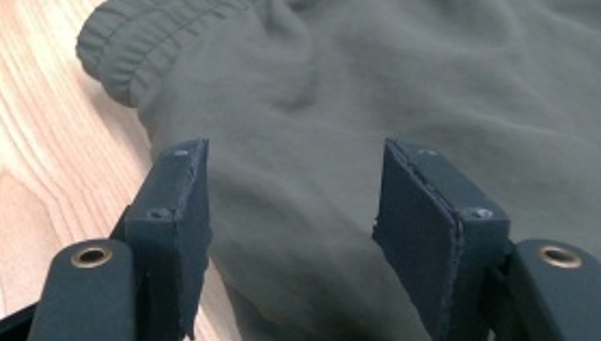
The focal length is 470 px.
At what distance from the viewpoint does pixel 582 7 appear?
197 mm

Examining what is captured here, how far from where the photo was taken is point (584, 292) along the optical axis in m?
0.062

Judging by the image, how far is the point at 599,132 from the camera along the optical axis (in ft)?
0.535

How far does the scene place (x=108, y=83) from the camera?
175 mm

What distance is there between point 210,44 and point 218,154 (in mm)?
56

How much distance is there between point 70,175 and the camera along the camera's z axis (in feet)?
0.549

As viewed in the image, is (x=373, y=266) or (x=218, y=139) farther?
(x=218, y=139)

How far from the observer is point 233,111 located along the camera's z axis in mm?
162

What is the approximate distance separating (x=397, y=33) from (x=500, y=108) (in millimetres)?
48

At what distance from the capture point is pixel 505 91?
16.9 cm

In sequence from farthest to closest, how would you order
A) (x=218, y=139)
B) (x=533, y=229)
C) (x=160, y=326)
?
(x=218, y=139) → (x=533, y=229) → (x=160, y=326)

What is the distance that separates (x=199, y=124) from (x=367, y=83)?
6.3 cm

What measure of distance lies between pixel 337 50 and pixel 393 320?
0.110m

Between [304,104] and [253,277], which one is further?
[304,104]

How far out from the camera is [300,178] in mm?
144

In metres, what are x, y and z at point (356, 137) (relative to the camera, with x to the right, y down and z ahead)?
(0.019, -0.012, 0.163)

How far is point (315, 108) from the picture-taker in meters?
0.169

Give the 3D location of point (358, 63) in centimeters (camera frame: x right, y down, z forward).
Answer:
(2.2, -4.1, 18.0)

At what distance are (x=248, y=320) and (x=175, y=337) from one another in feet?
0.179

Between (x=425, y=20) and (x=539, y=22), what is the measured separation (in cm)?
4.5

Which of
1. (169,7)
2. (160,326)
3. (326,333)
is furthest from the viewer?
(169,7)

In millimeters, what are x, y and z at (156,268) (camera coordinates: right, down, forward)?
(-21, 14, 67)

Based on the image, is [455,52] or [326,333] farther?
[455,52]
